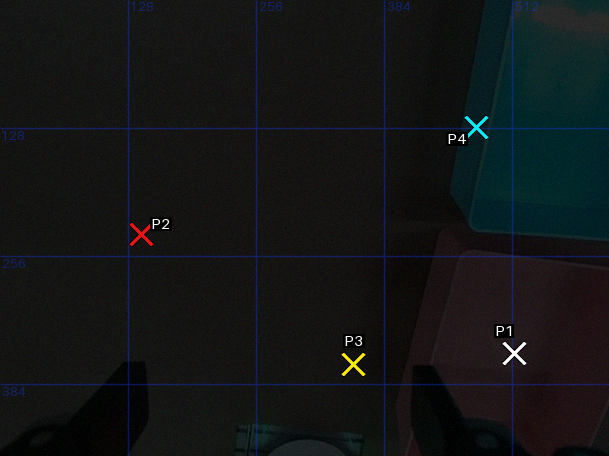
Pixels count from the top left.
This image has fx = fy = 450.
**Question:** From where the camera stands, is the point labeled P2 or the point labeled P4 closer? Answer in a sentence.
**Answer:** Of the two, the point labeled P2 and the point labeled P4, the one nearest the camera is the point labeled P4.

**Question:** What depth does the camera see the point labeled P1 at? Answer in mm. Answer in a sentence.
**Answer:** From the lens, the point labeled P1 is about 623 mm away.

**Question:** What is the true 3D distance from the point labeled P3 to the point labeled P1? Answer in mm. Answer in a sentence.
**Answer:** The actual distance between the point labeled P3 and the point labeled P1 is close to 224 mm.

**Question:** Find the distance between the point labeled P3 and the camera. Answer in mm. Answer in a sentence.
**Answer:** The depth at the point labeled P3 is 627 mm.

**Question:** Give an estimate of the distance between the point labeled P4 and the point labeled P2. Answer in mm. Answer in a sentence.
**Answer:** In the real scene, the point labeled P4 and the point labeled P2 are separated by 408 mm, point to point.

